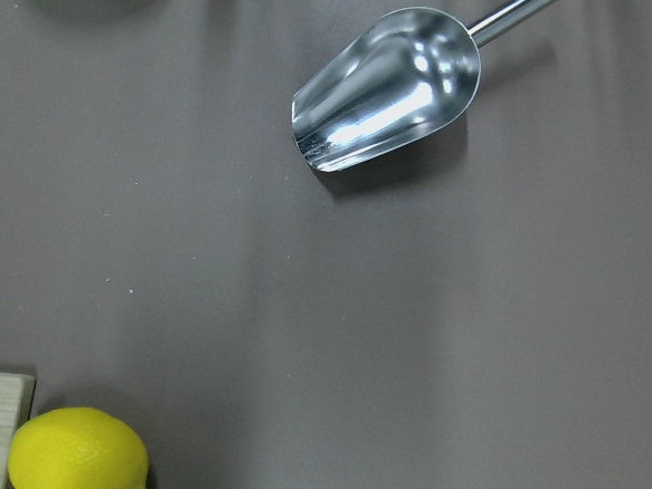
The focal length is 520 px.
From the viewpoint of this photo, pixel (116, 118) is 41.8 cm away.
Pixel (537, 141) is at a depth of 41.7 cm.
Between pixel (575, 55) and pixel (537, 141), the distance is 8.7 cm.
